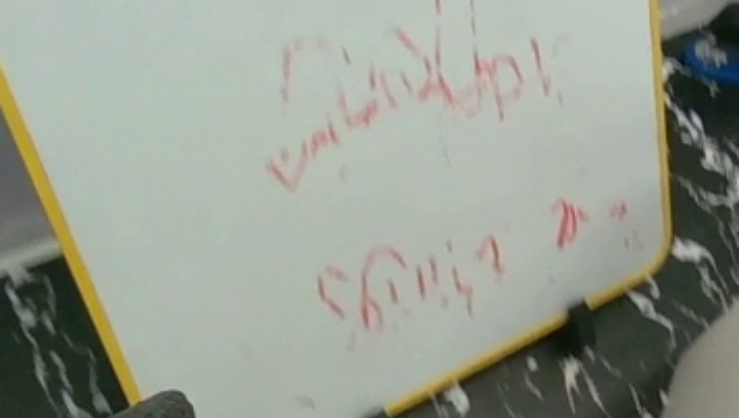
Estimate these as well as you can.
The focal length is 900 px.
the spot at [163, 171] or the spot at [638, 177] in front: spot at [163, 171]
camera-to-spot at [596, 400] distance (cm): 55.1
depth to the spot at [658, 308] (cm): 59.6
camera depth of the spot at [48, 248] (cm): 56.3
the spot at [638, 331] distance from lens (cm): 58.3
